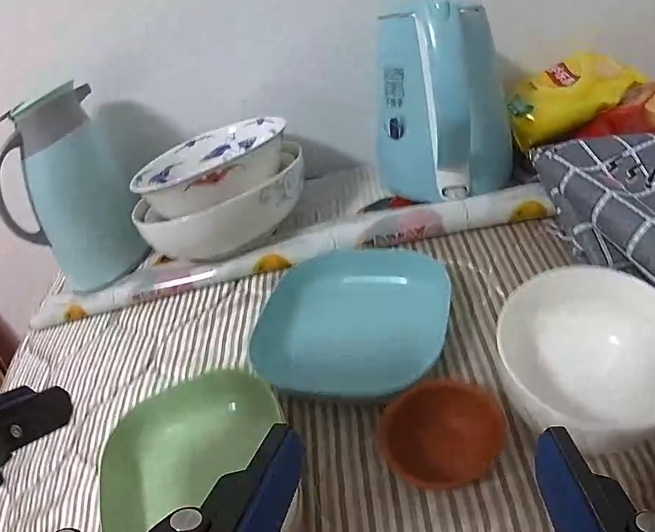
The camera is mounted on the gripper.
Operator: Do you think the spot at 143,145 or the spot at 645,89 is closer to the camera?
Robot: spot at 645,89
Operator: I'd like the distance from the camera to the spot at 162,304. I need it in cm.
Robot: 43.9
Operator: delta depth the spot at 158,9 vs the spot at 400,412? I need it in cm.
Robot: 20.8
Operator: Now determine: the spot at 636,49 or the spot at 365,349, which is farther from the camera?
Robot: spot at 636,49
Operator: How far do you reckon the spot at 400,412 is from the spot at 636,49? I need it in cm.
Robot: 59.5
Operator: how far is the spot at 645,89 from the spot at 365,349 in real life
I need it in cm.
Robot: 41.3
